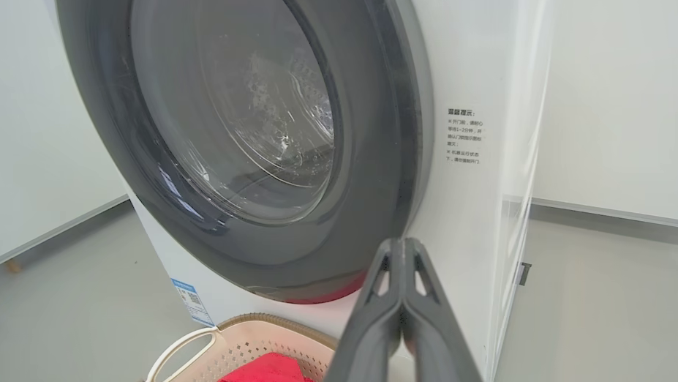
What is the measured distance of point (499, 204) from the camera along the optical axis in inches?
12.05

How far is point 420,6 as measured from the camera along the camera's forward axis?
280mm

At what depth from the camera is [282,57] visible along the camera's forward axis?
406mm

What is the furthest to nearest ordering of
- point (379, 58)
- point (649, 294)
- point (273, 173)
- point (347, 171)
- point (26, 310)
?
point (26, 310) → point (649, 294) → point (273, 173) → point (347, 171) → point (379, 58)

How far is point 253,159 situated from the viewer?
513 mm

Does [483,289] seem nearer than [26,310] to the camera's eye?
Yes

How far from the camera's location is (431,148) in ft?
1.04

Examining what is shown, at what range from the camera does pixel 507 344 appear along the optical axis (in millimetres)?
591

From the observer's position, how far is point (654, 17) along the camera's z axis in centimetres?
61.7

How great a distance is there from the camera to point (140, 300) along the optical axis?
900 mm

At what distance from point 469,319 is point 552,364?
31.2 centimetres

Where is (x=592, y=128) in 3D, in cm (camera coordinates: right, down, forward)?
(55.8, -14.4, 74.0)

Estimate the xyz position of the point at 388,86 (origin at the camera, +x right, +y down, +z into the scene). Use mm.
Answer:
(37, -78, 278)

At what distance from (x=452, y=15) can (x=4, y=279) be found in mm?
1391

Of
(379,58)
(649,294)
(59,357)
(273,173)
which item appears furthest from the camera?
(59,357)

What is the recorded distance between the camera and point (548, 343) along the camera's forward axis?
0.57 metres

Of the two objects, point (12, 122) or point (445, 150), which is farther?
point (12, 122)

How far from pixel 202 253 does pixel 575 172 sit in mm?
813

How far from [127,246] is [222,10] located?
38.81 inches

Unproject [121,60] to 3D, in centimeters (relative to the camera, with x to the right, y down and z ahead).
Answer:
(-26.5, -15.7, 49.2)

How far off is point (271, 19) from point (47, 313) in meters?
0.95

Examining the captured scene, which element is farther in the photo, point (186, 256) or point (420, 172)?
point (186, 256)

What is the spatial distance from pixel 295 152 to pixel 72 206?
1058mm
